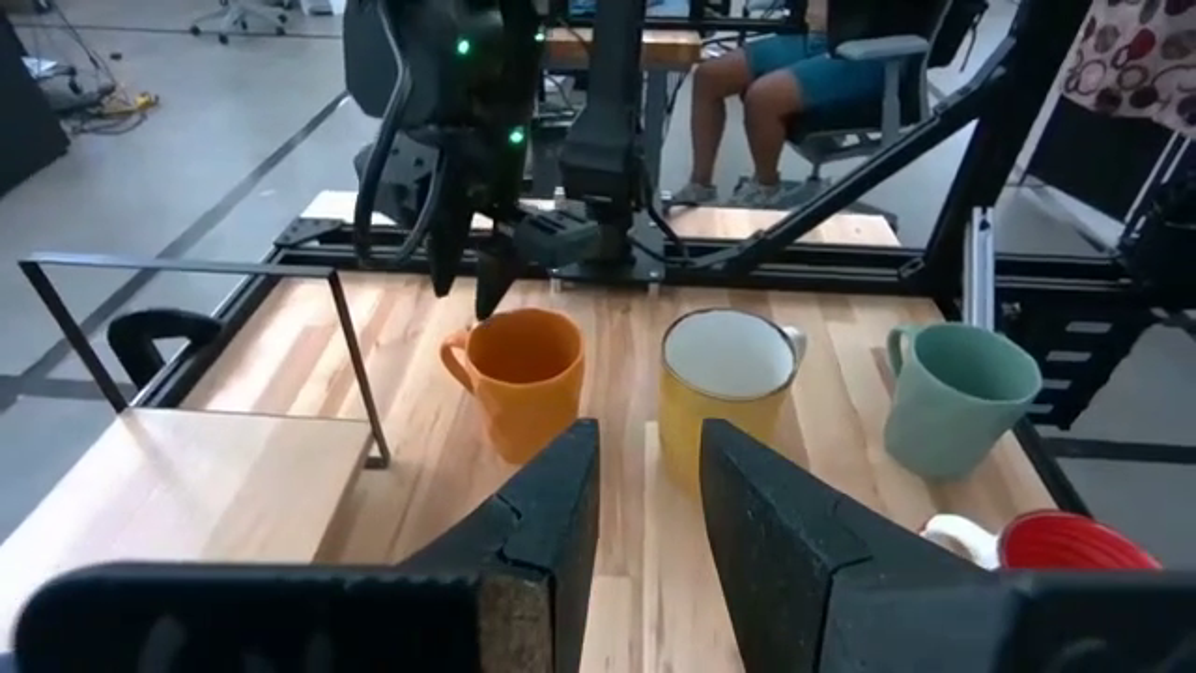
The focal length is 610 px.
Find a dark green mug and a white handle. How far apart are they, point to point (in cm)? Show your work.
Dark green mug: at (944, 421), depth ≈ 43.7 cm
White handle: at (978, 543), depth ≈ 33.4 cm
Gap in the image plane ≈ 6.7 cm
Depth gap = 43.7 - 33.4 = 10.3 cm
Distance = √(gap in the image plane² + depth gap²) = √(6.7² + 10.3²) = 12.3 cm
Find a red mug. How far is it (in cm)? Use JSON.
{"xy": [1053, 541], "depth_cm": 34.1}
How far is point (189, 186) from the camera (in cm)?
283.1
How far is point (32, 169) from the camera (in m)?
2.895
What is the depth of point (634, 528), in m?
0.443
